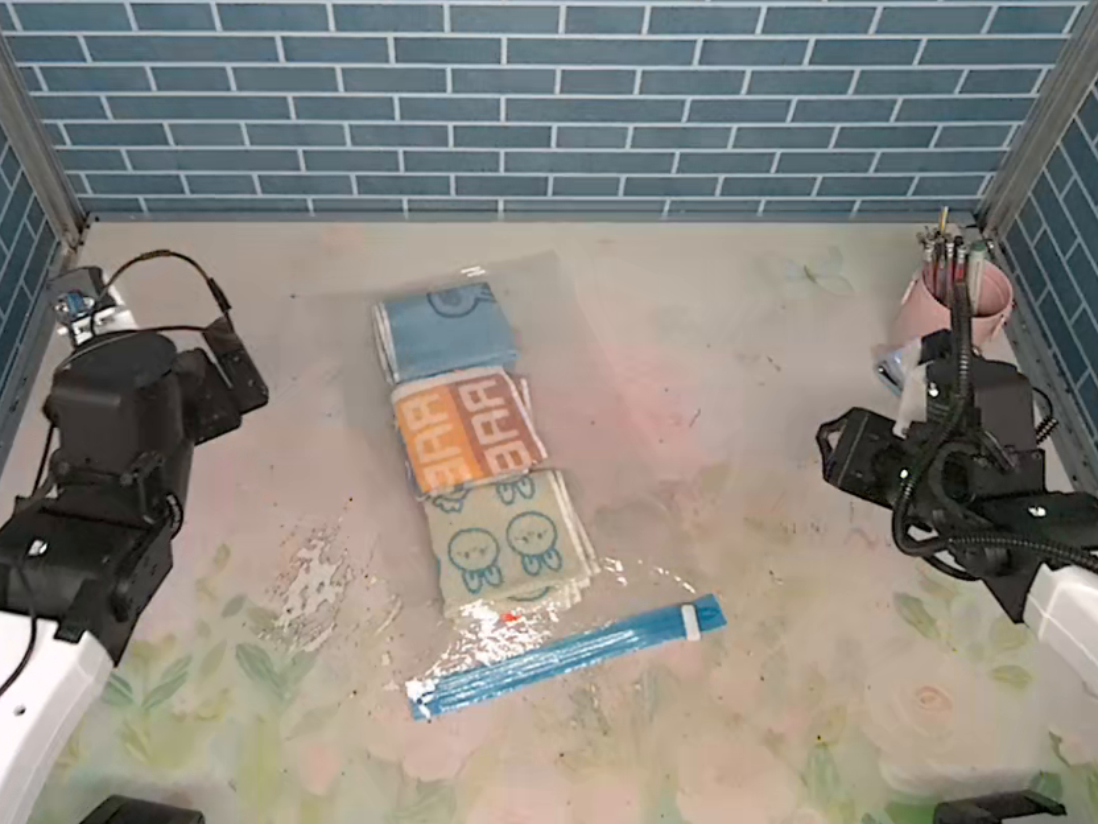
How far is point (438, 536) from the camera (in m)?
0.928
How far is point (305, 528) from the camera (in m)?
0.964
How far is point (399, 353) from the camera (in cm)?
108.3
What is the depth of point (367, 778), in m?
0.818
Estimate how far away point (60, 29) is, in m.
1.065
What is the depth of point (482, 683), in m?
0.865
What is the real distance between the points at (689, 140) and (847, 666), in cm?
61.8
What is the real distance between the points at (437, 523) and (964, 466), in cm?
48.7
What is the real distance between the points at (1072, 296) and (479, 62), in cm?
73.6
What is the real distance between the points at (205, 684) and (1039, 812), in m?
0.665
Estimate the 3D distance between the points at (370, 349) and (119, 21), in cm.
44.5
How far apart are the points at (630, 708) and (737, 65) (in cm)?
68.6
